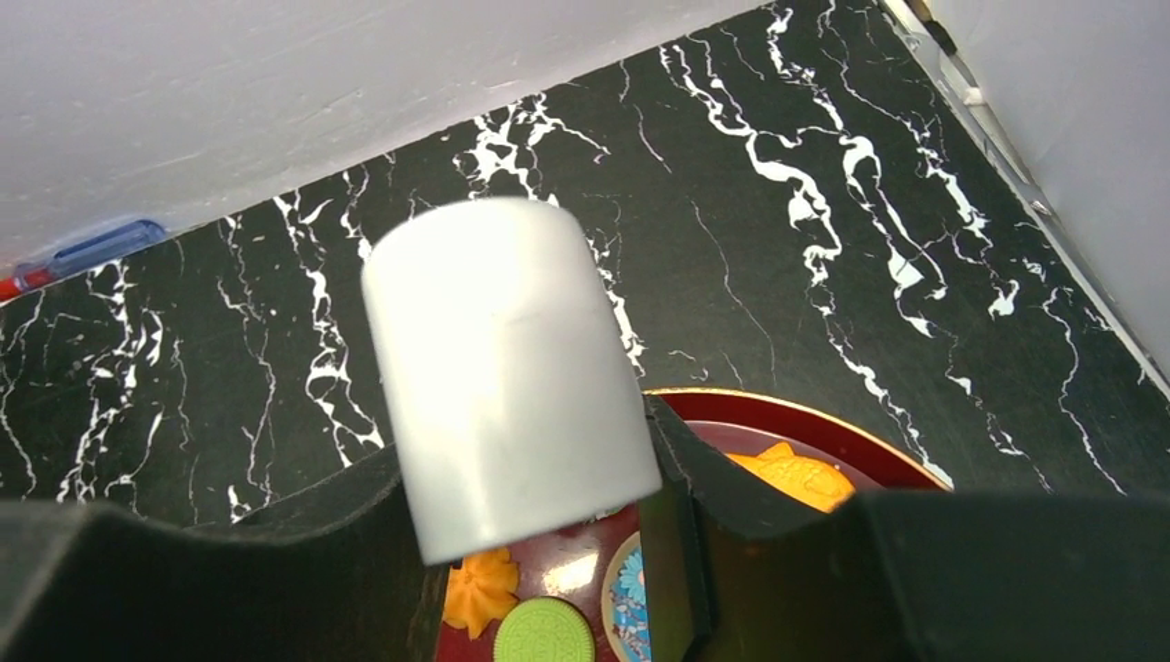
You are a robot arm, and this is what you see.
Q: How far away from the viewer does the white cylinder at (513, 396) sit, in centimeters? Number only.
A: 9.6
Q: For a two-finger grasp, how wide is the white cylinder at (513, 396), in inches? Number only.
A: 1.7
